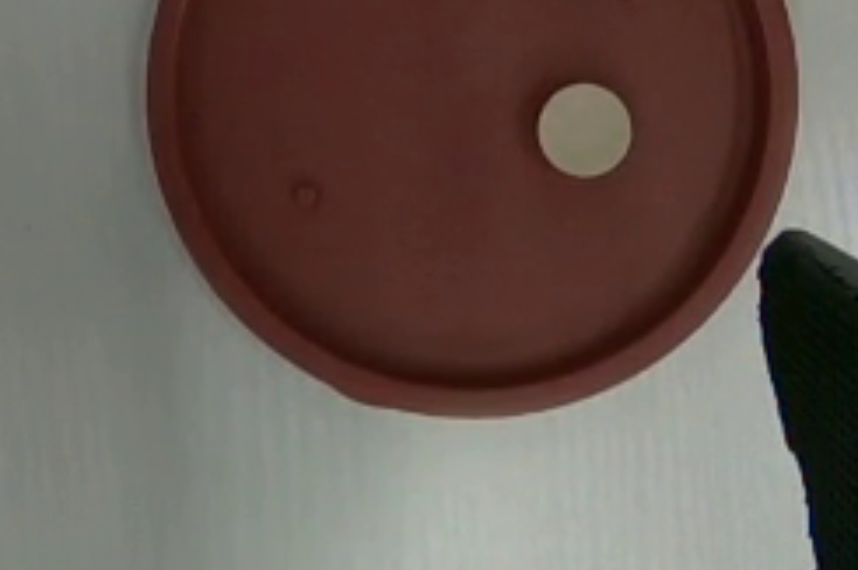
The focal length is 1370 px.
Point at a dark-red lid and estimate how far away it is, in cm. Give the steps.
Location: (474, 85)
Opposite edges: (145, 92), (796, 92)
Size in pixels = 796 - 145 = 651 px
Actual size ≈ 14.6 cm
Depth = focal length · actual size / size in pixels = 1370 · 14.6 / 651 = 30.7 cm
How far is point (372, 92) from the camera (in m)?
0.313
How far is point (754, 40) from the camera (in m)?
0.309
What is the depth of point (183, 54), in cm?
31.0
